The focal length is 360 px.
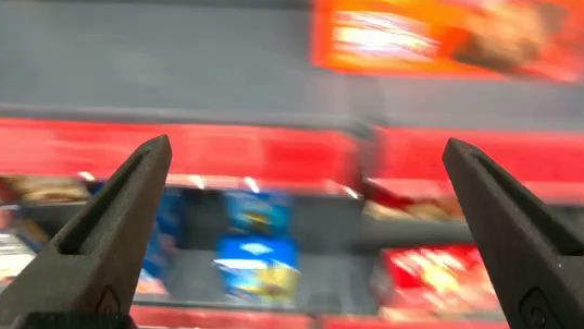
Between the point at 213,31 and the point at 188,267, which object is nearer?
the point at 213,31

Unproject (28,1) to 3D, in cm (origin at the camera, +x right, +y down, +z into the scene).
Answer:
(-23.4, -14.5, 31.2)

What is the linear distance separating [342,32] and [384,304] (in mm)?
417

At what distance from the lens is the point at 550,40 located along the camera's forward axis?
0.235 metres

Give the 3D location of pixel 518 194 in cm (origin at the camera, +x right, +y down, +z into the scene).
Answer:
(5.9, 0.8, 9.5)

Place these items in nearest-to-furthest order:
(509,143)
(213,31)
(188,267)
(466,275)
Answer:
1. (509,143)
2. (213,31)
3. (466,275)
4. (188,267)

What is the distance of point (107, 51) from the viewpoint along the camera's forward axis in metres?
0.267

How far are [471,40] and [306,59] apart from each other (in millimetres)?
112

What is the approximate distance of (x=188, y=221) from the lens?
0.623 m

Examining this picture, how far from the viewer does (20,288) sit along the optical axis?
0.067 m

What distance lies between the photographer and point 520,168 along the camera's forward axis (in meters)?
0.234

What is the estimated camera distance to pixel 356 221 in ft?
2.117

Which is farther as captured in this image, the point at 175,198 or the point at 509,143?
the point at 175,198

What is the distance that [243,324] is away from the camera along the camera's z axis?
0.564 meters

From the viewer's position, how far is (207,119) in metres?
0.228

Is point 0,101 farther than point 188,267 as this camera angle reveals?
No

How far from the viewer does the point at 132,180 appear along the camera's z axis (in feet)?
0.317

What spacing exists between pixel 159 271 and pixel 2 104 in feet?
1.174

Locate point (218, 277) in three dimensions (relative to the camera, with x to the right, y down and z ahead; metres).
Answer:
(-0.118, 0.178, 0.570)

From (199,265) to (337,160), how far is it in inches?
16.55

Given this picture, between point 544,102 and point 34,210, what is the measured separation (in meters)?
0.746

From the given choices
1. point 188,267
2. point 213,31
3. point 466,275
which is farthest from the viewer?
point 188,267

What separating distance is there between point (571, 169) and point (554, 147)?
0.021m
